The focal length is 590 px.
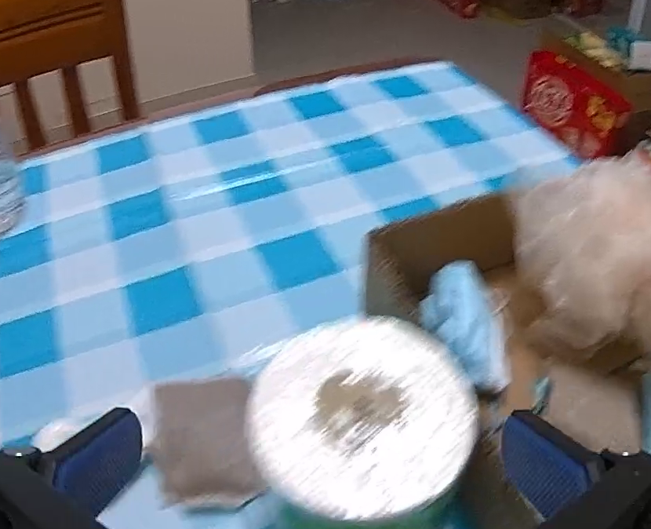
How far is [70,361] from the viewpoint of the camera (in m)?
0.386

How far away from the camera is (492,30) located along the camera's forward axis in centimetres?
281.9

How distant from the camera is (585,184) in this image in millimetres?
336

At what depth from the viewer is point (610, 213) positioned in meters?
0.317

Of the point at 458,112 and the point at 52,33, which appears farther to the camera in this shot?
the point at 52,33

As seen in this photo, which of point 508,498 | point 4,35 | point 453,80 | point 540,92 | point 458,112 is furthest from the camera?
point 540,92

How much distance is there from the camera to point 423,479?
0.222 m

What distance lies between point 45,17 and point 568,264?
0.814 metres

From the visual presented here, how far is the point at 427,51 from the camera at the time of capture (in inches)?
101.37

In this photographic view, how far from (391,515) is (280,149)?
0.426 meters

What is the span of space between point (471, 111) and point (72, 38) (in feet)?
1.969

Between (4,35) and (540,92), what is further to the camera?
(540,92)

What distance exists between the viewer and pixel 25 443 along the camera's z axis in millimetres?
337

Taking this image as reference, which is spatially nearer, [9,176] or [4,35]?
[9,176]

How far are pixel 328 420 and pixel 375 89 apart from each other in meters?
0.509

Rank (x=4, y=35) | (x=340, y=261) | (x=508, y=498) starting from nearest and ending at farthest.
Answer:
(x=508, y=498) < (x=340, y=261) < (x=4, y=35)

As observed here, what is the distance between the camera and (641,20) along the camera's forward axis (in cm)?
191.5

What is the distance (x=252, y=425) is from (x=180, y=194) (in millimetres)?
327

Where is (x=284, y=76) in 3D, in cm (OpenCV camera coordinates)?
(-17.1, -78.5, 235.5)

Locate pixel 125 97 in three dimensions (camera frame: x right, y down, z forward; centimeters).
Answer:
(-31.9, -26.8, 87.2)

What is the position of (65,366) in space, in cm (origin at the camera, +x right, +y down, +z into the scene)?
(-18.5, 7.2, 38.3)

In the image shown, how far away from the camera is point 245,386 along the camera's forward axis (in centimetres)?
36.1

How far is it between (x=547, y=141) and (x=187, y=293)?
0.403m
